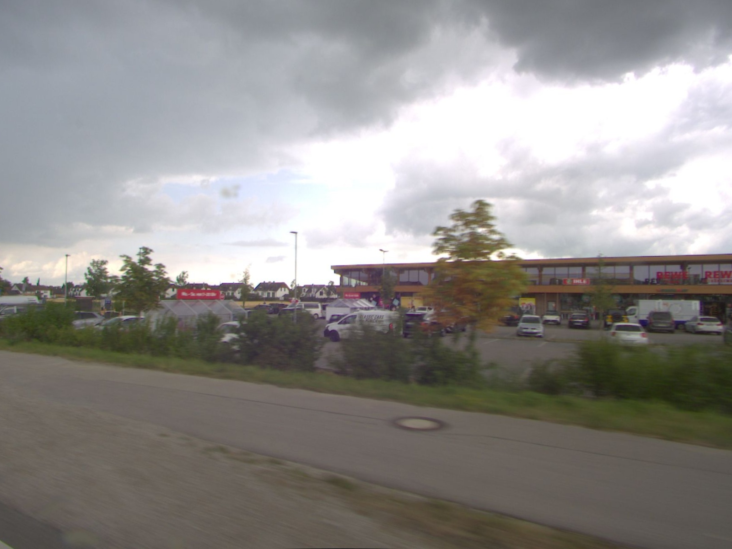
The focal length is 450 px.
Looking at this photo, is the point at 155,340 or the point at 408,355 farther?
the point at 155,340

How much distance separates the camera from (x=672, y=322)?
3802 cm

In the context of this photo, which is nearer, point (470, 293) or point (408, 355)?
point (408, 355)

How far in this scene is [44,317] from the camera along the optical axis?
18686 millimetres

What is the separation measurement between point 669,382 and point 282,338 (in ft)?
29.9

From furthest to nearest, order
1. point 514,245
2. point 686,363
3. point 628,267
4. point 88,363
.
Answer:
point 628,267
point 514,245
point 88,363
point 686,363

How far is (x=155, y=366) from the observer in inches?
392

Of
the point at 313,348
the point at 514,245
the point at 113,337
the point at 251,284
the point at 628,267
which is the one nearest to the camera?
the point at 514,245

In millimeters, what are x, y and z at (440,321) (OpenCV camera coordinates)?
(1947, 1199, 11930)

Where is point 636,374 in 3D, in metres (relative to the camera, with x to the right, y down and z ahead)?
(5.36, 1.92, 9.24)

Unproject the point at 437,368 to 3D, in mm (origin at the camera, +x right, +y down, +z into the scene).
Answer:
(1770, 2248, 11289)

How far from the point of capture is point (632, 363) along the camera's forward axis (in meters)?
8.92

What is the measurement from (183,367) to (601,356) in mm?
8874

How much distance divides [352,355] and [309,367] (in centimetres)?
354

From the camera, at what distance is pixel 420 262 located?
2940 inches

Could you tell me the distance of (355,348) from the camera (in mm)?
10797

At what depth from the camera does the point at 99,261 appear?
59.3 m

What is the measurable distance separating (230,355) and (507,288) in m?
8.47

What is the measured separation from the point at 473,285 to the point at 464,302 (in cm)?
89

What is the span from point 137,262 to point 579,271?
63096 mm

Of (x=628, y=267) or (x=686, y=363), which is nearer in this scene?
(x=686, y=363)

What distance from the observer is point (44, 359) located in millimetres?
10971

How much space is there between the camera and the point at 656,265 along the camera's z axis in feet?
207
